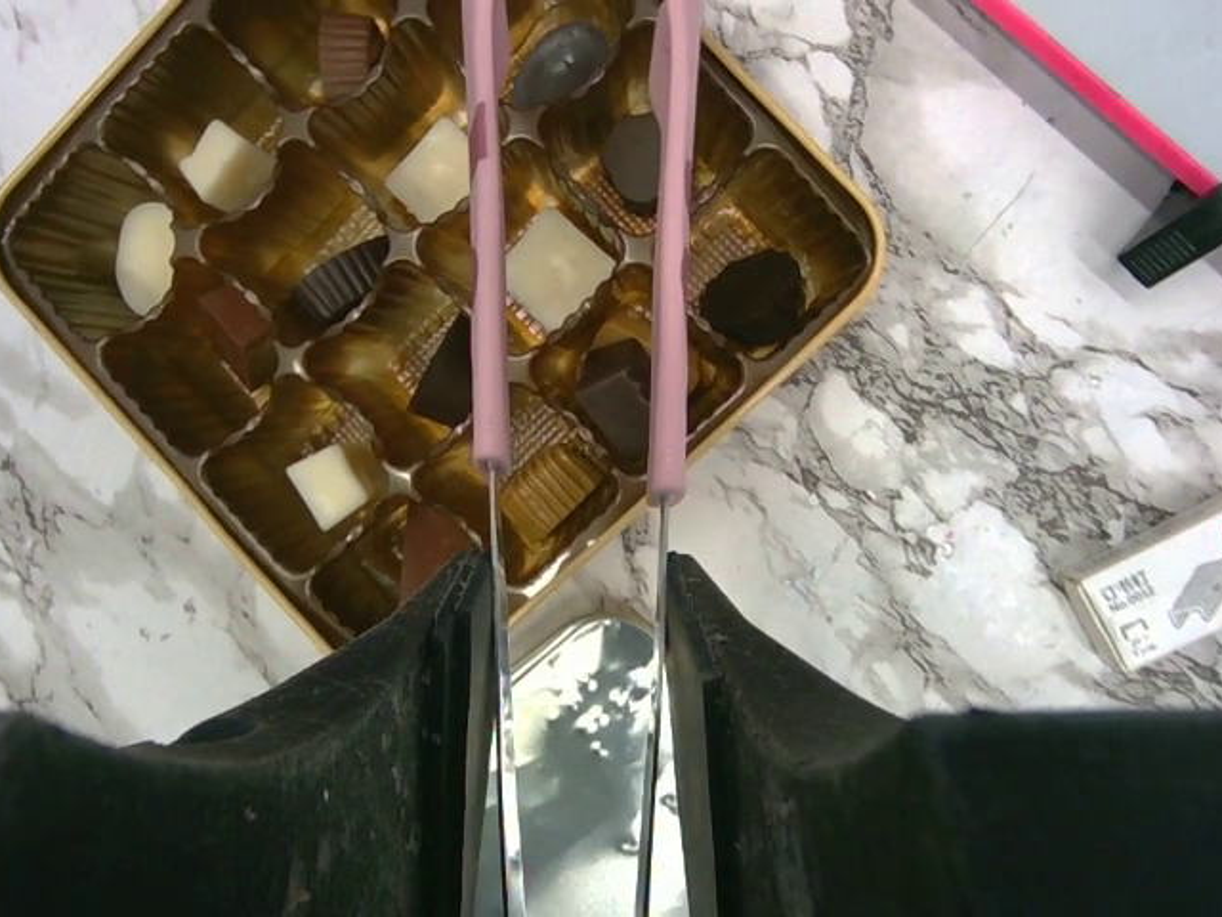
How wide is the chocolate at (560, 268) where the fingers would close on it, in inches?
That'd be about 1.0 inches.
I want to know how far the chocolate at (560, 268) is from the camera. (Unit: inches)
I'd say 9.3 inches.
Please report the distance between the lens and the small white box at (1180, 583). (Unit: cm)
Somewhere near 23.5 centimeters.
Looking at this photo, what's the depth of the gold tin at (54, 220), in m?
The depth is 0.236 meters.
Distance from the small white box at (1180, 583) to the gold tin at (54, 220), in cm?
They're about 33.9 centimeters apart.
